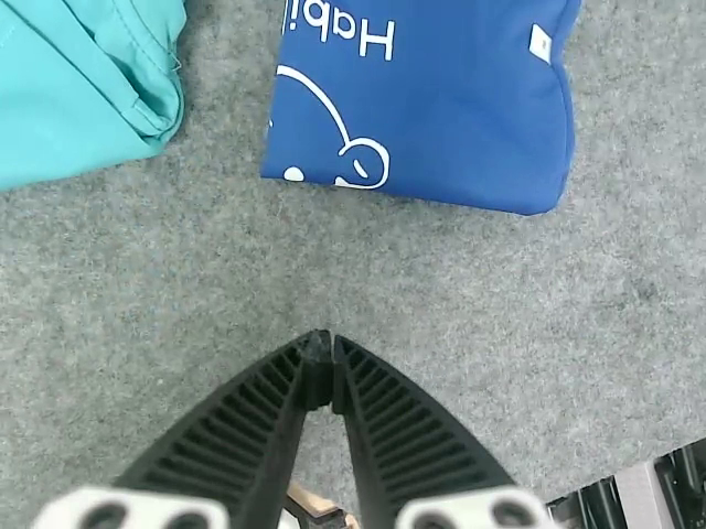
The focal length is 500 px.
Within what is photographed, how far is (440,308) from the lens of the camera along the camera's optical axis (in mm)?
279

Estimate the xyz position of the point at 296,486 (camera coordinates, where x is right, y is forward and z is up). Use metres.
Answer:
(-0.036, 0.266, -0.118)

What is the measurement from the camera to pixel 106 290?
0.804 feet

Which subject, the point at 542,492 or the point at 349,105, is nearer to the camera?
the point at 349,105

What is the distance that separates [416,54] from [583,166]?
0.121 m

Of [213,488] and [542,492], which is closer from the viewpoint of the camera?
[213,488]

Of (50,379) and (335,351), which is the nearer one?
(335,351)

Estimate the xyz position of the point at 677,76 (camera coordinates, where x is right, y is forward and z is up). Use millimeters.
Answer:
(191, 303, 115)

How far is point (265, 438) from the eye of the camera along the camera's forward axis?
95 millimetres

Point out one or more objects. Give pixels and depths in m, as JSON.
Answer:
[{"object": "blue shirt", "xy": [426, 94], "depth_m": 0.250}]

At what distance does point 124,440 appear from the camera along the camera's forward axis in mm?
248

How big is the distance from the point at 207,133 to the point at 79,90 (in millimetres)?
57

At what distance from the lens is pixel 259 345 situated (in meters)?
0.260

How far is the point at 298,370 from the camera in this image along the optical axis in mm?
118

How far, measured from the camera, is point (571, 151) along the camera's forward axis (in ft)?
0.840

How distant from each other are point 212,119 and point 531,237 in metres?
0.186

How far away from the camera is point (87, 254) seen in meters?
0.243

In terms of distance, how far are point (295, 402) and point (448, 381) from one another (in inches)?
7.24
